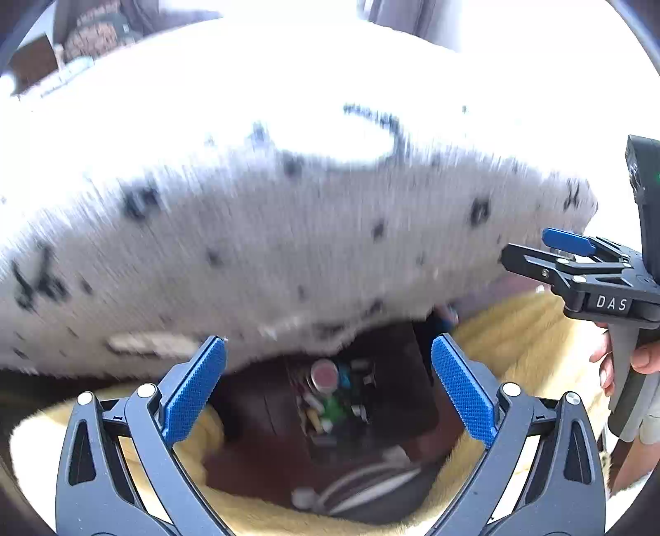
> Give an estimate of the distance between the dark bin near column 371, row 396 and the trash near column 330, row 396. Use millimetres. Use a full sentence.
The vector from the dark bin near column 371, row 396 to the trash near column 330, row 396 has a length of 87 mm.
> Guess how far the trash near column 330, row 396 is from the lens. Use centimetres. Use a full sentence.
Along the camera's viewing axis, the trash near column 330, row 396 is 47.5 cm out.
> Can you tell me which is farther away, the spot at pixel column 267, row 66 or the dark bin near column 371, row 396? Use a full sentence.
Comparing the dark bin near column 371, row 396 and the spot at pixel column 267, row 66, the more distant object is the dark bin near column 371, row 396.
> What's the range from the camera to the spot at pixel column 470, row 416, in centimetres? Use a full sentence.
The spot at pixel column 470, row 416 appears at a camera distance of 6.6 cm.
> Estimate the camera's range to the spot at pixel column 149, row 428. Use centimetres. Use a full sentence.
The distance between the lens and the spot at pixel column 149, row 428 is 4.4 cm.
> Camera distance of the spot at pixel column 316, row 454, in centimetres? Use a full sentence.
The depth of the spot at pixel column 316, row 454 is 41.1 cm.
